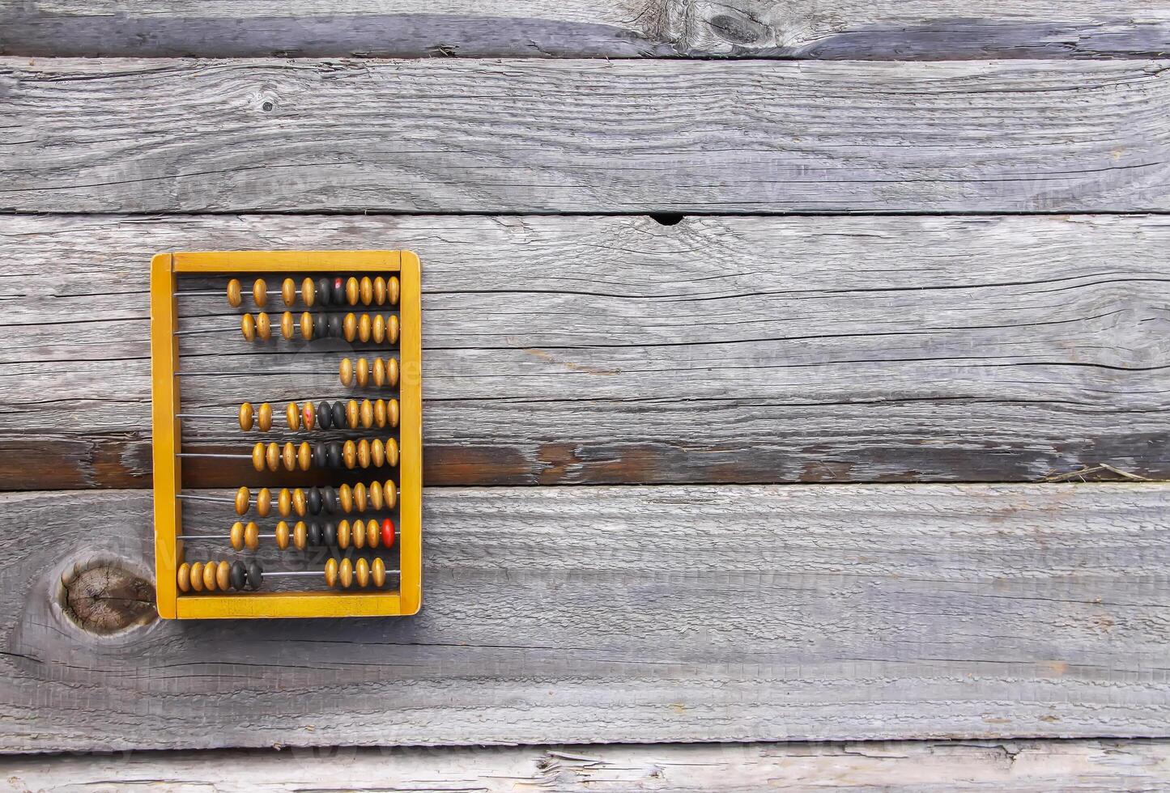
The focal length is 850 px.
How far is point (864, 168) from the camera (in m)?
0.445
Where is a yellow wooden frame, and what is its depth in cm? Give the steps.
Location: (172, 461)
Edge pixels: (281, 251), (291, 616)
Size in the image = sqrt((291 - 281)^2 + (616 - 251)^2) = 365 px
Real size ≈ 17.9 cm
Distance = focal length * real size / size in the image = 850 * 17.9 / 365 = 41.7 cm
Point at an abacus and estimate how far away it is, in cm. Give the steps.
Location: (299, 433)
Edge pixels: (291, 251), (291, 616)
Size in the image = 616 - 251 = 365 px
Real size ≈ 18.1 cm
Distance = focal length * real size / size in the image = 850 * 18.1 / 365 = 42.2 cm
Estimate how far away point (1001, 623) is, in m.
0.450
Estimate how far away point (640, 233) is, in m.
0.441
